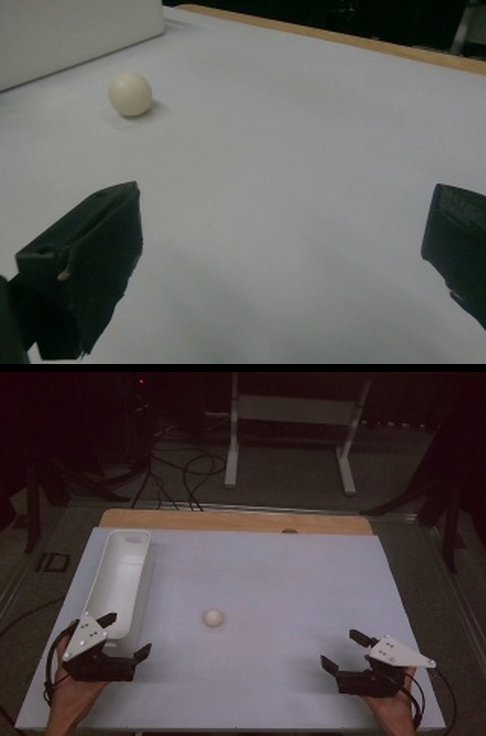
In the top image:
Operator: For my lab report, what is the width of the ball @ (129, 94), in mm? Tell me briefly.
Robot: Edge to edge, the ball @ (129, 94) spans 38 mm.
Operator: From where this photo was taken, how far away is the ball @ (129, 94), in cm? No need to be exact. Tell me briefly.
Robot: The ball @ (129, 94) has a depth from the camera of 30 cm.
